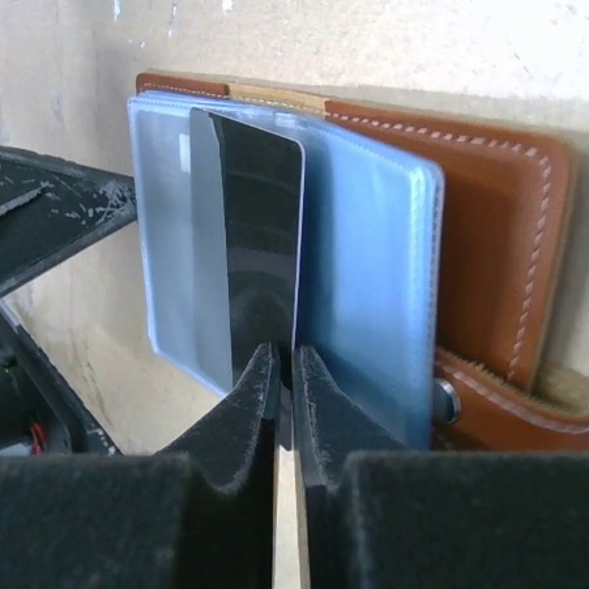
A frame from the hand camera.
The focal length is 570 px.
[request] Would a move to the left bring the gripper in line with the wallet at (529, 405)? Yes or no?
[reply] no
